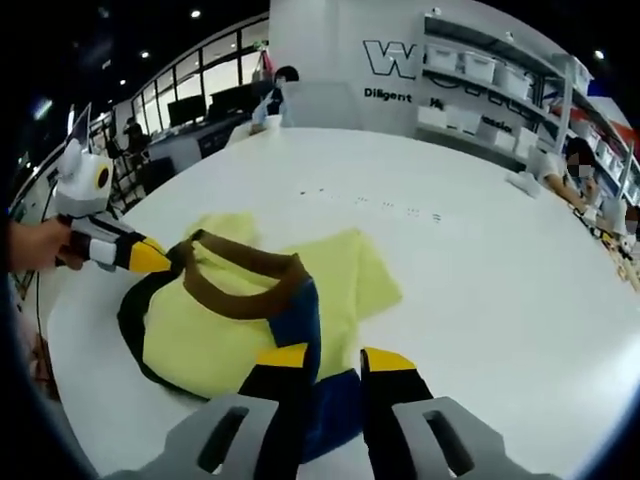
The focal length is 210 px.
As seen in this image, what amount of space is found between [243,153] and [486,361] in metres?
0.731

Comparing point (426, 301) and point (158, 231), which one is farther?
point (158, 231)

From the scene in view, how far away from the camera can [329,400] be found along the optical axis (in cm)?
12.0

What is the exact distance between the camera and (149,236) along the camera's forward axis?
0.926ft

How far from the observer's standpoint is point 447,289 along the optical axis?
0.207 m

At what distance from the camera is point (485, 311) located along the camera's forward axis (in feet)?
0.595

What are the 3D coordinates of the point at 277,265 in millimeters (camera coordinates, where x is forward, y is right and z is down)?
(155, -40, 11)

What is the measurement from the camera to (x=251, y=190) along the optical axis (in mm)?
375

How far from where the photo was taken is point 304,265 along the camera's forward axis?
0.227 m

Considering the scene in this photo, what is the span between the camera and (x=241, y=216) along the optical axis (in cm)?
25.4

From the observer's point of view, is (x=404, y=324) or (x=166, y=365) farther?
(x=404, y=324)

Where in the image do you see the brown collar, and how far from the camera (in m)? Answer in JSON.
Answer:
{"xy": [240, 270], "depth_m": 0.165}

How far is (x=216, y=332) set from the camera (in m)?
0.131

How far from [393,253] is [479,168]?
57.4 centimetres

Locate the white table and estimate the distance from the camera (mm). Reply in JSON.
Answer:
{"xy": [479, 260], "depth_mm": 238}

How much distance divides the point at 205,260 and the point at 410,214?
285 mm

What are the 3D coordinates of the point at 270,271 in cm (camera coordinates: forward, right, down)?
(15.7, -4.6, 1.6)

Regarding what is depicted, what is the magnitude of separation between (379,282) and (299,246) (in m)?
0.103

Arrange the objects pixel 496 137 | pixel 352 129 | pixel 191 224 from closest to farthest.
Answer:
pixel 191 224 < pixel 352 129 < pixel 496 137
